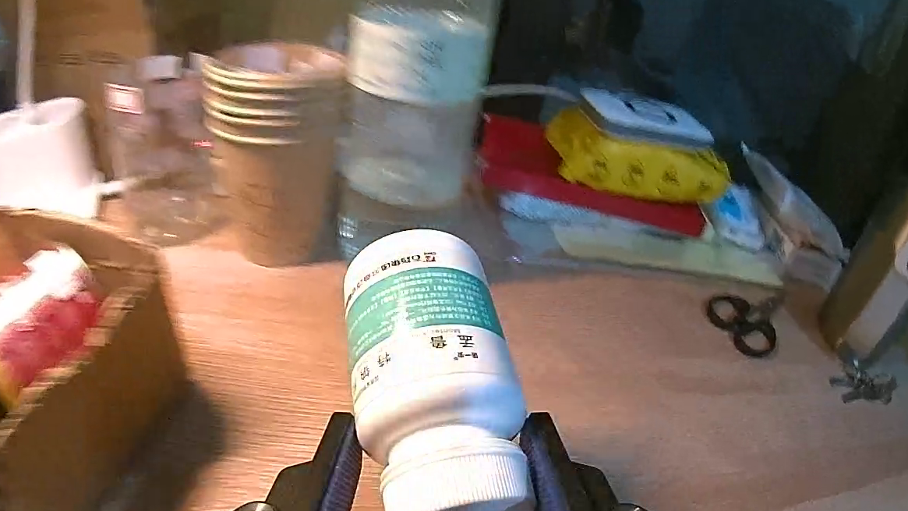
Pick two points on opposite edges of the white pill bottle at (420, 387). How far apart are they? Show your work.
Physical size: about 3.8 cm
Opposite edges: (353, 409), (510, 359)
Size in pixels = sqrt((510 - 353)^2 + (409 - 359)^2) = 165 px
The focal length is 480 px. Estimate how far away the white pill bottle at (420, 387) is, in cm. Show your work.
Depth = focal length * physical size / size in pixels = 480 * 3.8 / 165 = 11.1 cm
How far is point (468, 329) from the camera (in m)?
0.113
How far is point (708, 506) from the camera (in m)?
0.182
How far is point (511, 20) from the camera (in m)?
0.381
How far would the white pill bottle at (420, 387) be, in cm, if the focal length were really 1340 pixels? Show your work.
Depth = focal length * physical size / size in pixels = 1340 * 3.8 / 165 = 30.9 cm
